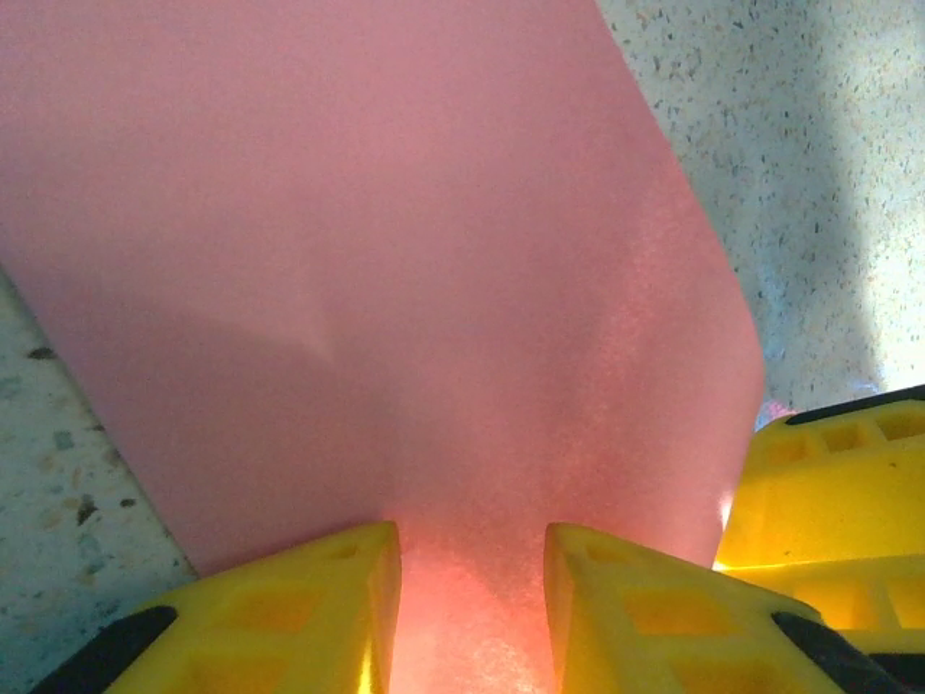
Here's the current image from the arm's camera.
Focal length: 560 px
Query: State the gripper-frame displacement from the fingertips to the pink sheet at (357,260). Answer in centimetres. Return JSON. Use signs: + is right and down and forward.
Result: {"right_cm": -1.8, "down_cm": -4.5, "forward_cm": 1.5}
